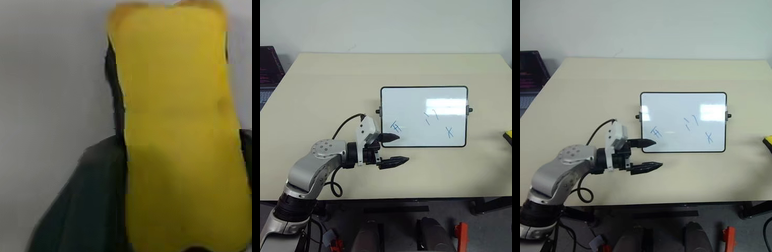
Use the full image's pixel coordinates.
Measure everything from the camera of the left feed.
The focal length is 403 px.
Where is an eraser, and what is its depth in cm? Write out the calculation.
Position in the image: (179, 124)
Endpoints: (163, 5), (193, 249)
Size in pixels = sqrt((193 - 163)^2 + (249 - 5)^2) = 246 px
True size ≈ 6.1 cm
Depth = focal length * true size / size in pixels = 403 * 6.1 / 246 = 10.0 cm
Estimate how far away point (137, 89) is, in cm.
9.8
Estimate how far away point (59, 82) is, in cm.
12.0
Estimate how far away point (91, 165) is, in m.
0.081
